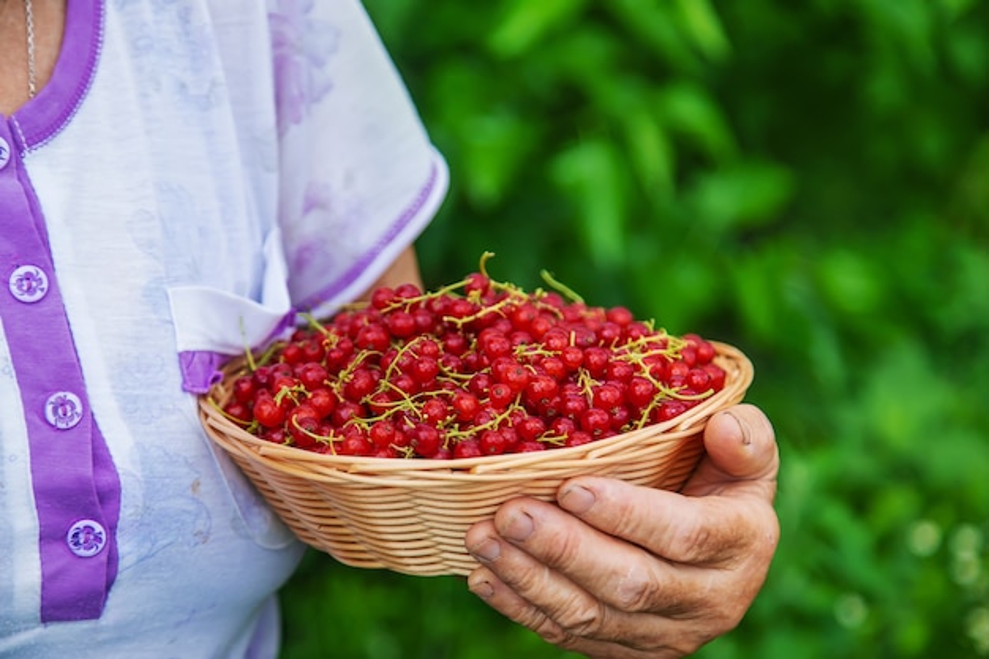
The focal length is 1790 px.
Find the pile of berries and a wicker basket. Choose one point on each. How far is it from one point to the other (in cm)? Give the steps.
Pile of berries: at (470, 373), depth ≈ 69.0 cm
Wicker basket: at (446, 489), depth ≈ 62.1 cm
Offset across the image ≈ 3.9 cm
Depth offset = 69.0 - 62.1 = 6.9 cm
Straight-line distance = √(offset across the image² + depth offset²) = √(3.9² + 6.9²) = 7.9 cm
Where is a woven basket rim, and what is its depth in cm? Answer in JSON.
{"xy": [479, 463], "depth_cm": 62.0}
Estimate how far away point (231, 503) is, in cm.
67.4
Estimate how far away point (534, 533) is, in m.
0.629
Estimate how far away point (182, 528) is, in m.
0.655
